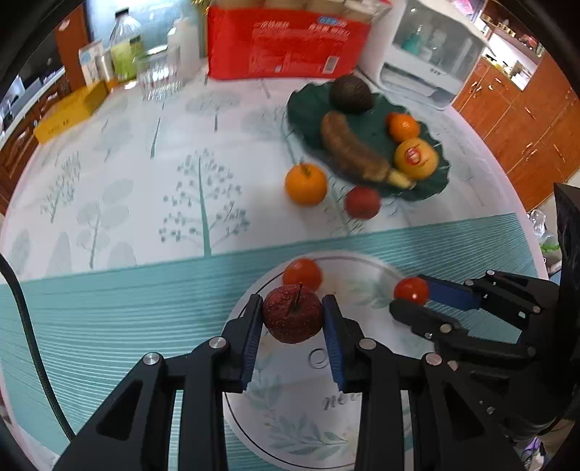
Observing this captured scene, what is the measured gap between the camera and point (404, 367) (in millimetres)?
66

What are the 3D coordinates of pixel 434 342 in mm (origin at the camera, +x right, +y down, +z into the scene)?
(87, 57, 102)

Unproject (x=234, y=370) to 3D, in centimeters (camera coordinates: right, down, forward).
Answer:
(-1.9, 4.4, 6.8)

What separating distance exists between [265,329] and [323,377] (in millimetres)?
61

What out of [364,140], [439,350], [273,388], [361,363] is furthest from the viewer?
[364,140]

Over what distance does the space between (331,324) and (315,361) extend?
84 millimetres

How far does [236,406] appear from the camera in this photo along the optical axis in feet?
0.436

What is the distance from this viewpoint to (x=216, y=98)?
276mm

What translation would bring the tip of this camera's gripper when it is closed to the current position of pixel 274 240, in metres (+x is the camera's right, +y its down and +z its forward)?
(-0.012, -0.039, 0.062)

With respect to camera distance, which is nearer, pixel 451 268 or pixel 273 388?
pixel 273 388

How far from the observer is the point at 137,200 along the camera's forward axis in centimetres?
18.9

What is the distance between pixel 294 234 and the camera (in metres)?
0.197

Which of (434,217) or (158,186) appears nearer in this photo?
(158,186)

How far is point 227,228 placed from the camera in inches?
7.52

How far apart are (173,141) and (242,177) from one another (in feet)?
0.376

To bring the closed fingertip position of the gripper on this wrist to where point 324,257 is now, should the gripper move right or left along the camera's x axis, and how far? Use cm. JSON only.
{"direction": "right", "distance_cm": 3.2}

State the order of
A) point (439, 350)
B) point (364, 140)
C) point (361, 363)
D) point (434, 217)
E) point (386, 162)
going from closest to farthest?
point (361, 363)
point (439, 350)
point (386, 162)
point (434, 217)
point (364, 140)

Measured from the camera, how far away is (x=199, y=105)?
0.265 meters

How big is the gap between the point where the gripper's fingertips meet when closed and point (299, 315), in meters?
0.029

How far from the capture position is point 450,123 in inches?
15.07

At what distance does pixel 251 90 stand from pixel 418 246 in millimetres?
334

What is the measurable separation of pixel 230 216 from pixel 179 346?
120mm

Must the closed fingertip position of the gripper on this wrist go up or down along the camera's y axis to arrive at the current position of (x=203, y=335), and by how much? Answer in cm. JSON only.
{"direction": "down", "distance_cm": 3.4}

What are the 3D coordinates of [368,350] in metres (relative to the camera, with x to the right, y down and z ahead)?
(0.029, 0.039, 0.072)

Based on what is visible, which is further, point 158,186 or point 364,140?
point 364,140

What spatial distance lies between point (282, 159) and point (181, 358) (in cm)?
21.5

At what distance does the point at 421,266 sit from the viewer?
20.3 centimetres
